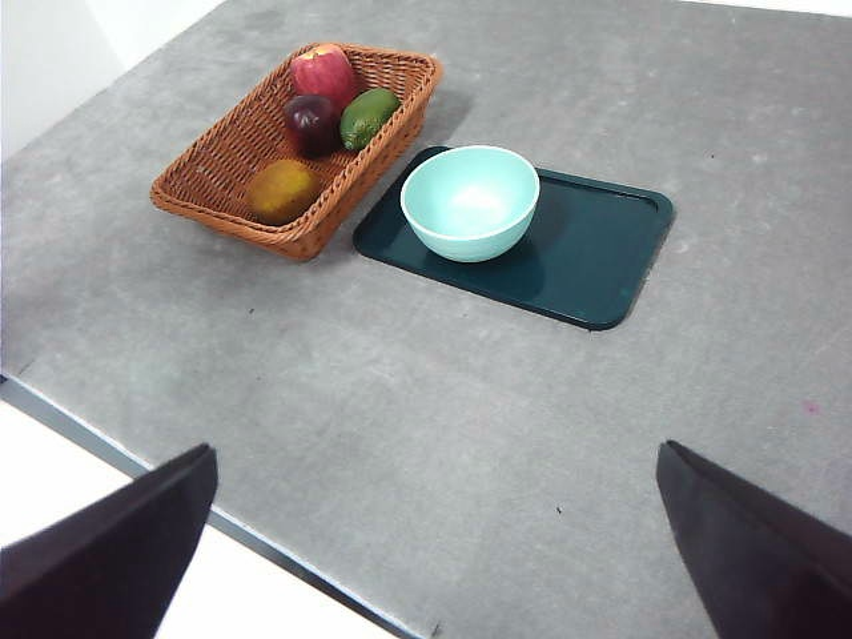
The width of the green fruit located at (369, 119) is 42 mm.
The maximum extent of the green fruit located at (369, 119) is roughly 75 mm.
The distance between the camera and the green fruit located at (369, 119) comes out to 615 mm.
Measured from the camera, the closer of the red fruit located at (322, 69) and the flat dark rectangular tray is the flat dark rectangular tray.
